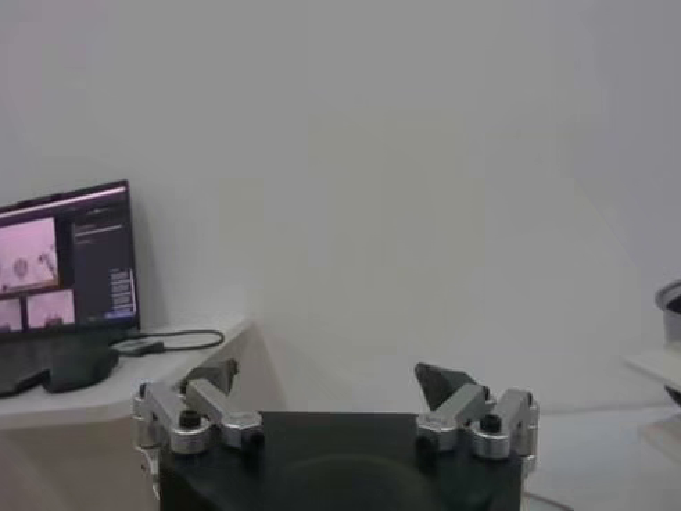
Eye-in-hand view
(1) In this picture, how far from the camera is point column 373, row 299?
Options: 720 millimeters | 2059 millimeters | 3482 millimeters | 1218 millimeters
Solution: 720 millimeters
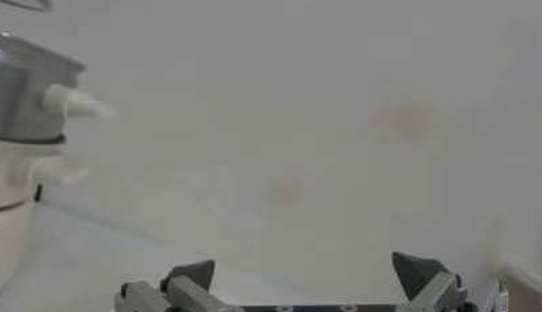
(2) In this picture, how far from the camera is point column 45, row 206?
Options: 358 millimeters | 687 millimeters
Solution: 687 millimeters
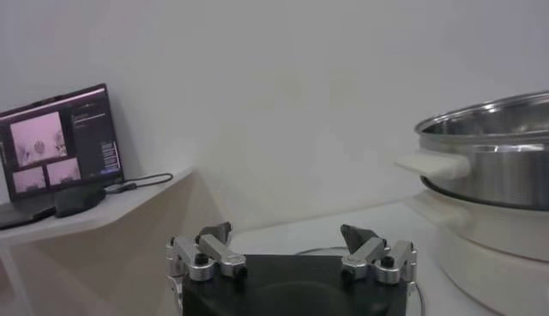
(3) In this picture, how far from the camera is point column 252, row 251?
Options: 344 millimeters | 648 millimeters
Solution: 648 millimeters
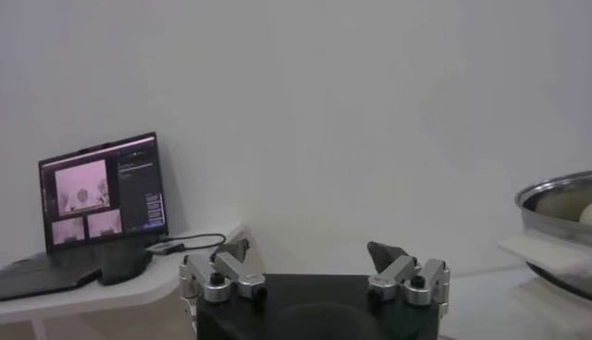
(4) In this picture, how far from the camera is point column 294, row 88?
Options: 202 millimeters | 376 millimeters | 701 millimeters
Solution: 701 millimeters
